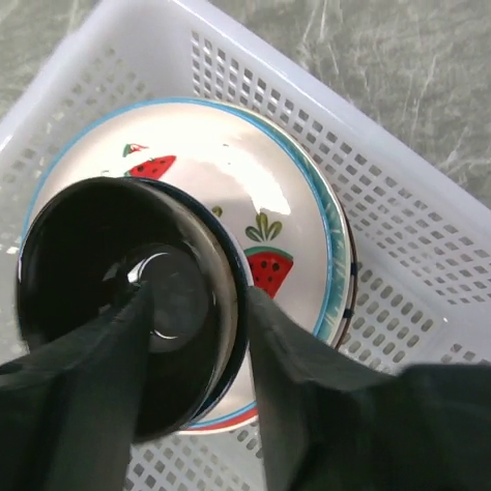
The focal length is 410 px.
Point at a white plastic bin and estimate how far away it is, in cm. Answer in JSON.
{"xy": [449, 271], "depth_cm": 25.8}
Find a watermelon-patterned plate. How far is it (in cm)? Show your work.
Pixel: (202, 147)
Edge pixels: (67, 146), (330, 242)
Size in the image = sqrt((330 - 67)^2 + (242 - 146)^2) = 280 px
Physical size ≈ 18.1 cm
Depth = focal length * physical size / size in the image = 410 * 18.1 / 280 = 26.5 cm
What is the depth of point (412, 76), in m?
0.314
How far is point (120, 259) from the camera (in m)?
0.205
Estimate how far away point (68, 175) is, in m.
0.276
